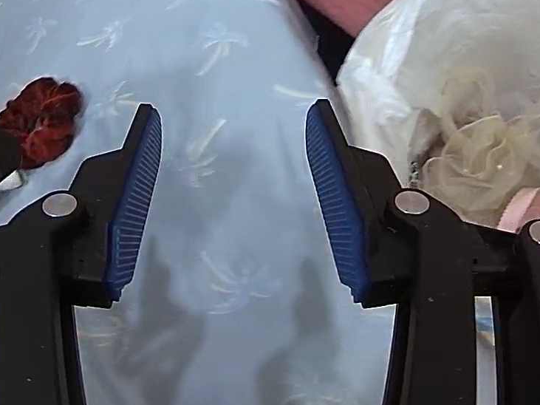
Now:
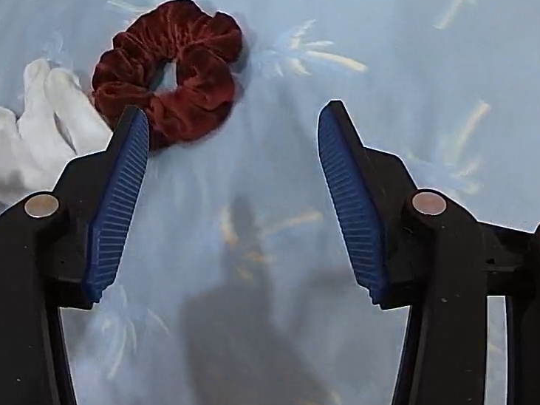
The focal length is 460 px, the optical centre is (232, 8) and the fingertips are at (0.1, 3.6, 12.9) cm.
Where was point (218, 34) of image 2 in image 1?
[62, 94]
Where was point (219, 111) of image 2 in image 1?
[63, 140]
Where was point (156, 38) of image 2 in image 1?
[30, 101]
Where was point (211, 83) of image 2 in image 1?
[55, 123]
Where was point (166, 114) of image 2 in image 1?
[32, 145]
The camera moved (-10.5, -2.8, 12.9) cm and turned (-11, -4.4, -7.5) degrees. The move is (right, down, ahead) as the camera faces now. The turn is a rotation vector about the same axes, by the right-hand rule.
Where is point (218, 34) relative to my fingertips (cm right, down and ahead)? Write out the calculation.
In image 1: (62, 94)
Lens distortion: too large to triangulate
Depth by eye ≈ 23.5 cm
Right of the camera = (x − centre x) × depth / focal length = (218 − 232) × 23.5 / 460 = -0.7 cm
Down from the camera = (y − centre y) × depth / focal length = (34 − 8) × 23.5 / 460 = 1.3 cm
From the fingertips = (right, down, depth) − fingertips = (-0.7, 1.3, 23.5) − (0.1, 3.6, 12.9) = (-0.8, -2.3, 10.6) cm
Between the fingers? no
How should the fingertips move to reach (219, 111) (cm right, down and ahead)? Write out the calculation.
In image 1: (63, 140)
Lens distortion: too large to triangulate
Depth by eye ≈ 21.9 cm
Right of the camera = (x − centre x) × depth / focal length = (219 − 232) × 21.9 / 460 = -0.6 cm
Down from the camera = (y − centre y) × depth / focal length = (111 − 8) × 21.9 / 460 = 4.9 cm
From the fingertips = (right, down, depth) − fingertips = (-0.6, 4.9, 21.9) − (0.1, 3.6, 12.9) = (-0.7, 1.3, 9.0) cm
Between the fingers? no
